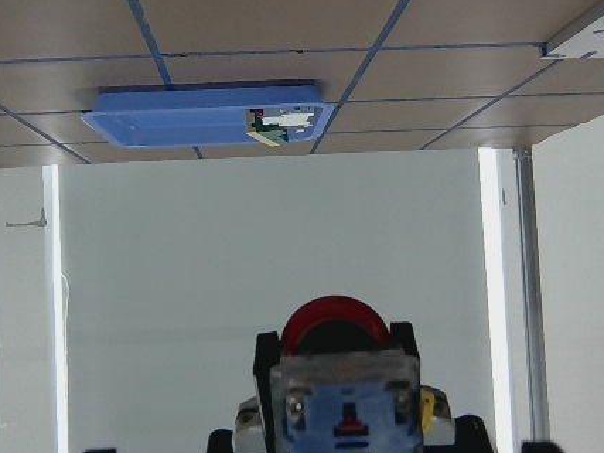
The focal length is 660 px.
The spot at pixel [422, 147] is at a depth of 144.3cm.
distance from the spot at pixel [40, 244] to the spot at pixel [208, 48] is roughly 198.8cm
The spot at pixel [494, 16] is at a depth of 65.1cm.
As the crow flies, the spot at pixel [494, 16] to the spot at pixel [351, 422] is 56.3cm.
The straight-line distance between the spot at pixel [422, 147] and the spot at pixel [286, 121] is 60.6cm.
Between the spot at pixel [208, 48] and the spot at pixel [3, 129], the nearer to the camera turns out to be the spot at pixel [208, 48].
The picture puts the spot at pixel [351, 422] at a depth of 18.2cm.
